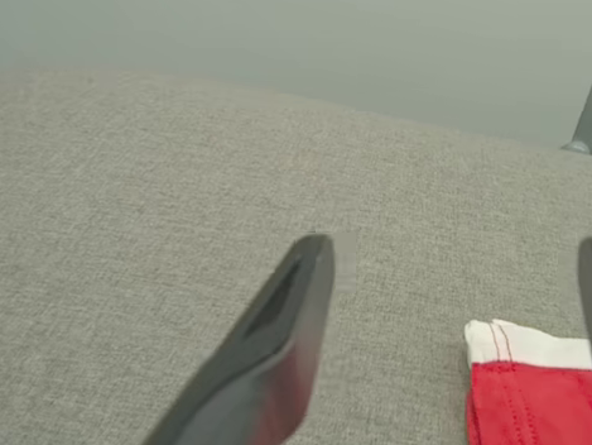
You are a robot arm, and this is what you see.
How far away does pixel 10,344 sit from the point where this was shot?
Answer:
251 mm.
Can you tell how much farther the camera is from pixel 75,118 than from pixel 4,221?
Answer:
87 mm.
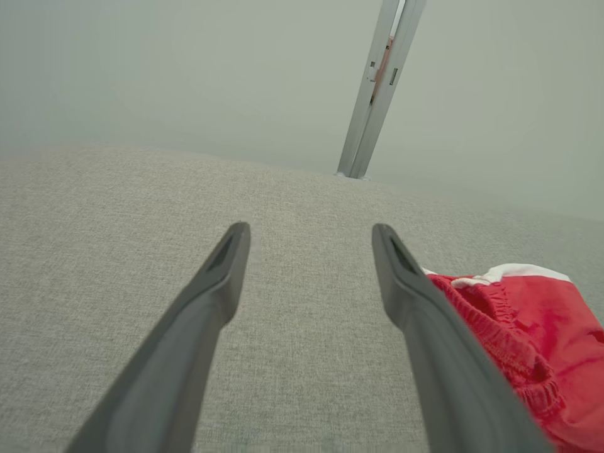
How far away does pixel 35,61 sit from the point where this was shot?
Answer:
611 mm.
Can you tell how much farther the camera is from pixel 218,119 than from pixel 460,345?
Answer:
631 mm.
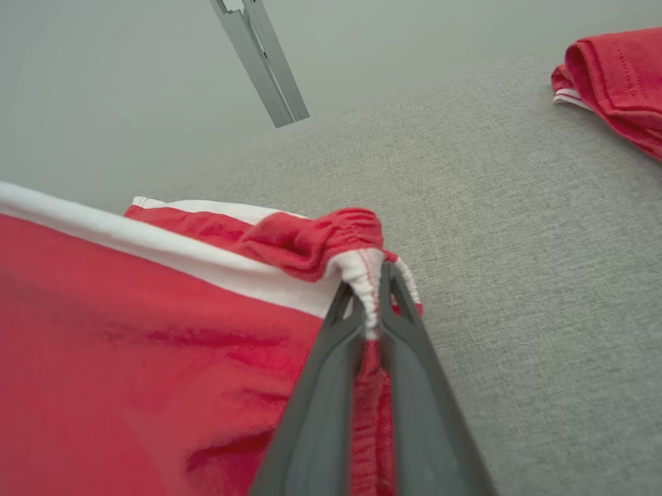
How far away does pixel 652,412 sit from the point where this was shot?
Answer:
101 mm.
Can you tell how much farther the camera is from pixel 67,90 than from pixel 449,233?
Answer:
490 mm.
